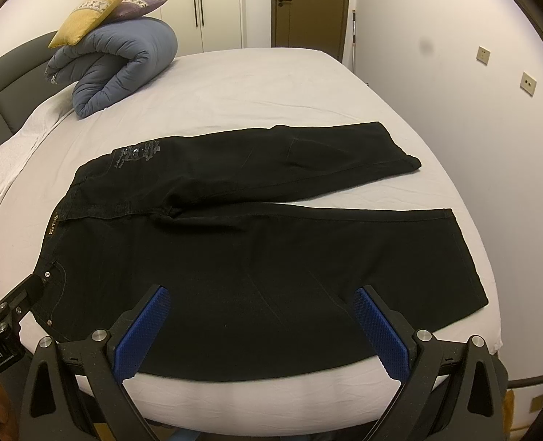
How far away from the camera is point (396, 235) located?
1.108ft

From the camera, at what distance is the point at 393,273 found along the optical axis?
0.975 ft

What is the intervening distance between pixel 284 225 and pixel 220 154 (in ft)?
0.690

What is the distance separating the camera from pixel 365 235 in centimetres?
33.6

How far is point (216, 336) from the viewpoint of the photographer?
0.239m

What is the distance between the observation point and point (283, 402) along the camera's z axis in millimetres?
194

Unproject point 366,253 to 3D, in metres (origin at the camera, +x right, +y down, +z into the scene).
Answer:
(0.145, 0.049, 0.317)

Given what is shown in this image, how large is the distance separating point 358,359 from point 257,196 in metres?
0.293

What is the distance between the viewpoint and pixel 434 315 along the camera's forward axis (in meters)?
0.252

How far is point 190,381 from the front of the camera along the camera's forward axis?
0.204 meters

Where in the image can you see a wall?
(486,116)

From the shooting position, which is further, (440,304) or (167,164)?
(167,164)

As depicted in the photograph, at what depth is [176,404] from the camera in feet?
0.590

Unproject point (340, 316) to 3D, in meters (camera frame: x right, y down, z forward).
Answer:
(0.089, 0.122, 0.260)

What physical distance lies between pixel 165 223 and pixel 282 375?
282 millimetres

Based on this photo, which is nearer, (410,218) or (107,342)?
(107,342)

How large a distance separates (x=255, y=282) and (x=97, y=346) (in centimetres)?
23.9

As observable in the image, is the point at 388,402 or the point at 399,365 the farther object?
the point at 388,402
